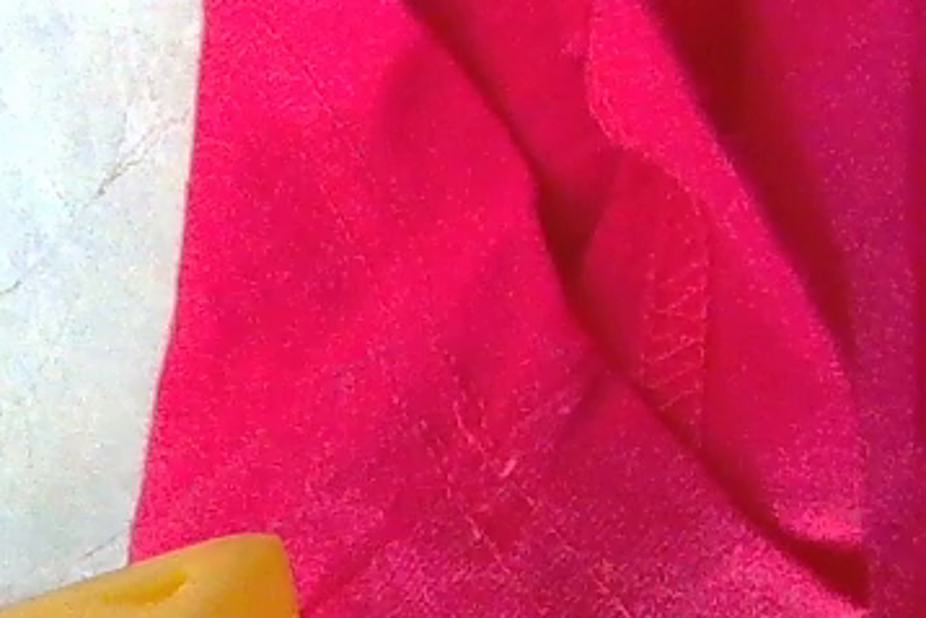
> Estimate the gripper-frame move that brings the fingertips to the red cloth at <823, 63>. Give it in meters. Count right and up and forward as positive.
[+0.019, +0.043, +0.022]
